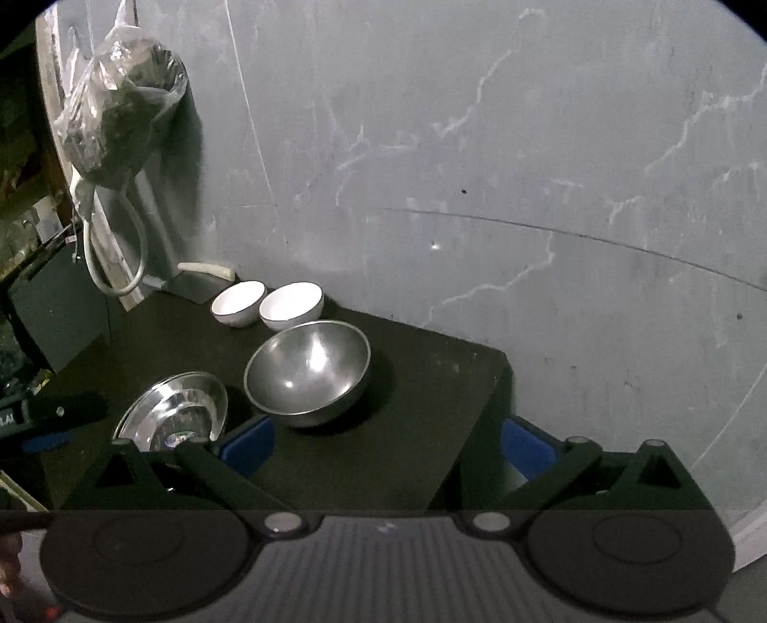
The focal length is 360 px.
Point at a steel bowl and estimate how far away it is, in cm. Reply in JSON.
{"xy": [307, 373], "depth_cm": 37.2}
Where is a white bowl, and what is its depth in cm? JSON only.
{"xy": [235, 308], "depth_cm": 49.8}
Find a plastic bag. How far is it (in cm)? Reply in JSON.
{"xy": [142, 85], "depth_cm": 31.2}
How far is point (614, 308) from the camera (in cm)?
28.0
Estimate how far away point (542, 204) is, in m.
0.266
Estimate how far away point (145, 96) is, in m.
0.329
